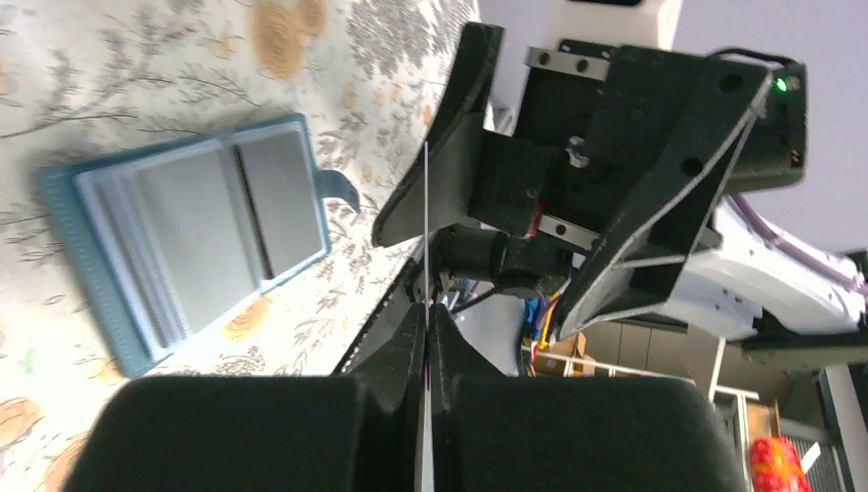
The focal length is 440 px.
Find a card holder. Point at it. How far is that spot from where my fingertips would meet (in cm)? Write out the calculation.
Where the fingertips would meet: pixel (429, 306), depth ~ 14.9 cm
Card holder: pixel (188, 217), depth ~ 21.8 cm
Ahead = object depth - fingertip depth = 21.8 - 14.9 = 6.9 cm
Right of the fingertips ~ -12.1 cm
Down from the fingertips ~ -3.5 cm
Distance = sqrt(ahead**2 + right**2 + down**2) = sqrt(6.9**2 + (-12.1)**2 + (-3.5)**2) = 14.4 cm
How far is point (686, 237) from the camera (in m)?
0.187
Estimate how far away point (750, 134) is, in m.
0.222
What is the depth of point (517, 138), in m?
0.231
